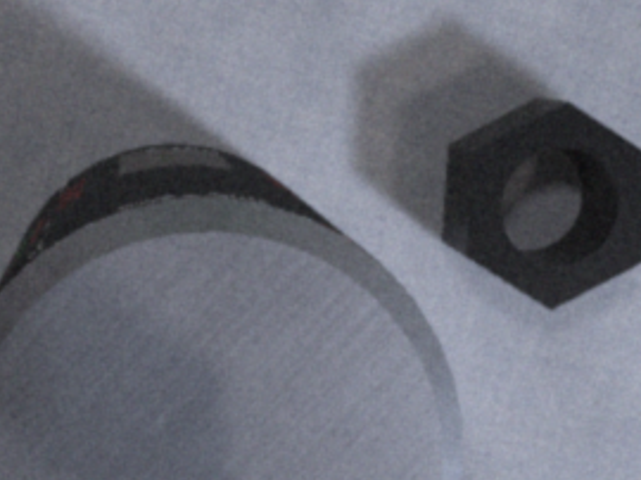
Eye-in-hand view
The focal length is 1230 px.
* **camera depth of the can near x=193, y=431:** 0.17 m.
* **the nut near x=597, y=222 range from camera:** 0.28 m.
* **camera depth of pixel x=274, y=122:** 0.27 m.
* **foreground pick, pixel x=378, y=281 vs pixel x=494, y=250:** Pixel x=378, y=281.
